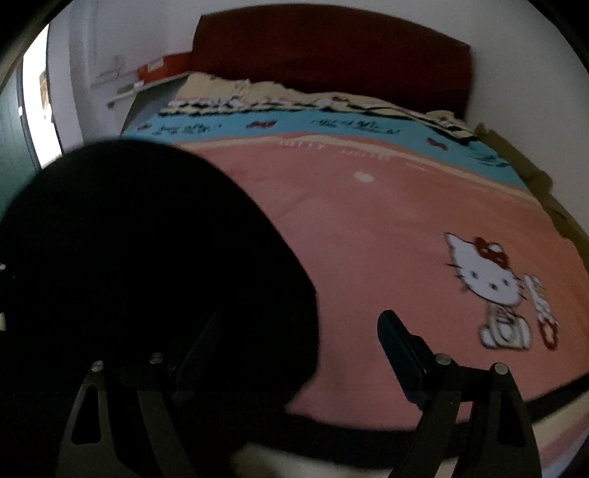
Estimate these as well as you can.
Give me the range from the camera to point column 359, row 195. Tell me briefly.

In camera coordinates, point column 359, row 195 has a depth of 34 cm.

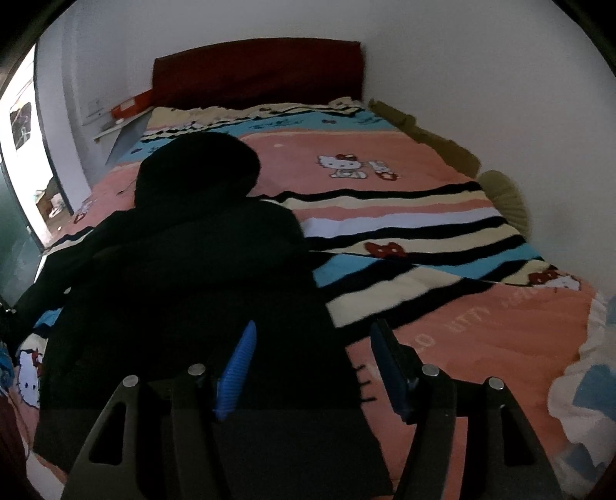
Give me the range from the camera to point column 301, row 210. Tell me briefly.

In camera coordinates, point column 301, row 210 has a depth of 53 cm.

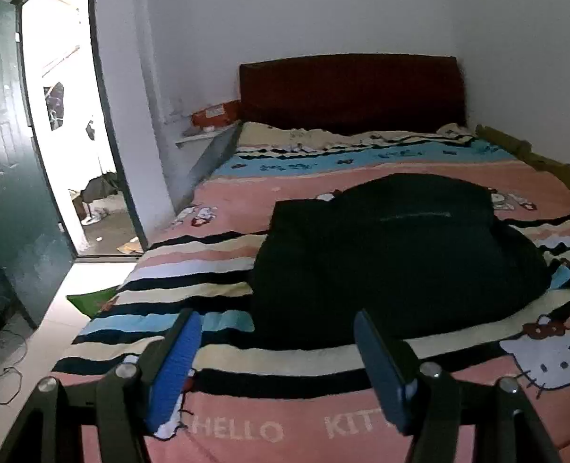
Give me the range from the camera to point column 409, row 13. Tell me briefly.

In camera coordinates, point column 409, row 13 has a depth of 137 cm.

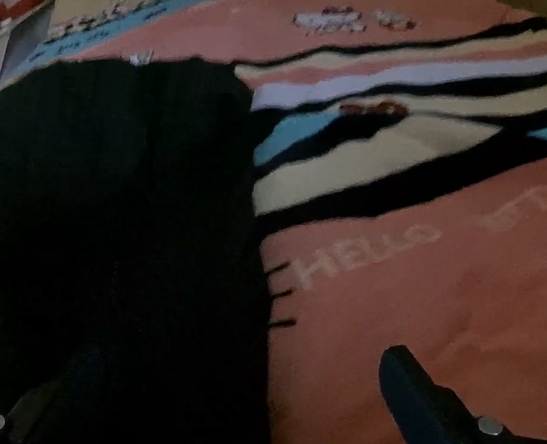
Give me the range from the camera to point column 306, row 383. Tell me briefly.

In camera coordinates, point column 306, row 383 has a depth of 18 cm.

